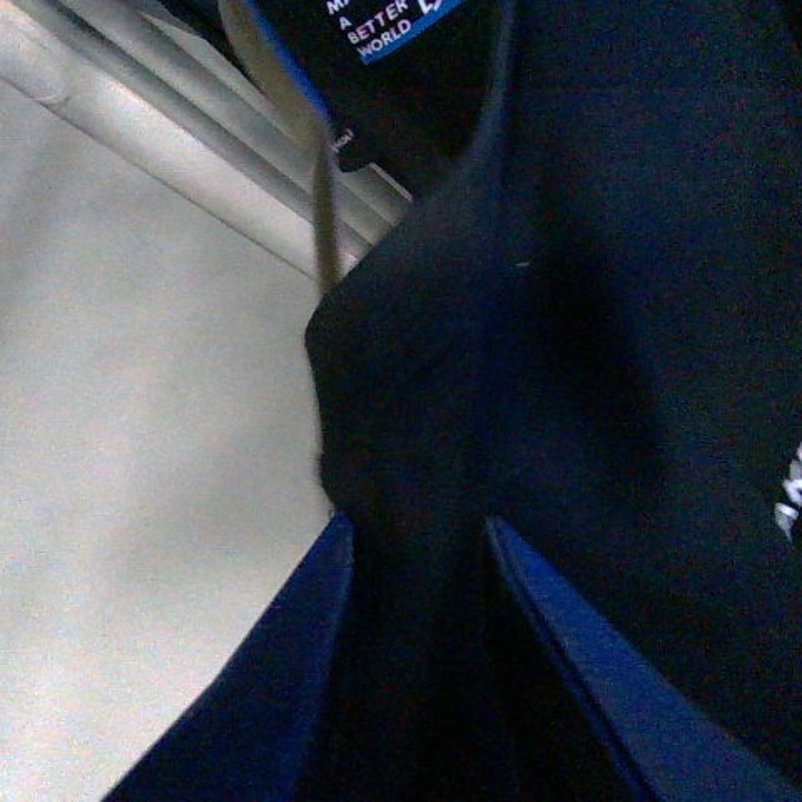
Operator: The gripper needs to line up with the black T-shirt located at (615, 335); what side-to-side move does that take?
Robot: For the black T-shirt located at (615, 335): 4.3 cm right.
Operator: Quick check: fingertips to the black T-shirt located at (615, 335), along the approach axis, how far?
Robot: Roughly 4.3 cm ahead of the tips.
